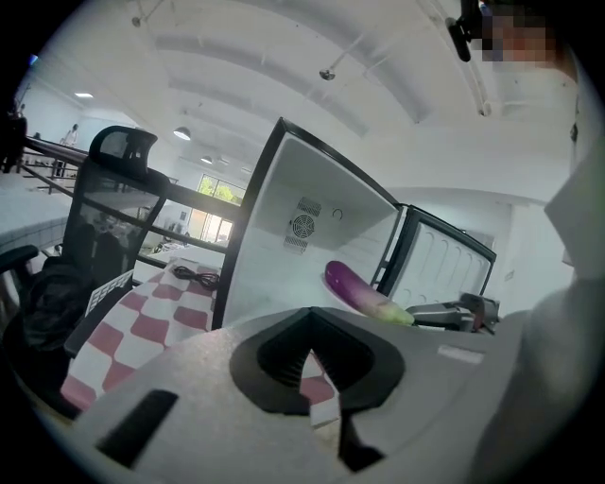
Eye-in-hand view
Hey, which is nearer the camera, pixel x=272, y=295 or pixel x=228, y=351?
I'd say pixel x=228, y=351.
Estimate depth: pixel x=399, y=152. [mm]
2098 millimetres or so.
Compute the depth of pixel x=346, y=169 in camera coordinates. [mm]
Approximately 295 millimetres.
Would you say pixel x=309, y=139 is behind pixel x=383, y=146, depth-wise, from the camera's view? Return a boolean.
False
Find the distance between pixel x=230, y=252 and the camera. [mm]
About 245 millimetres from the camera.
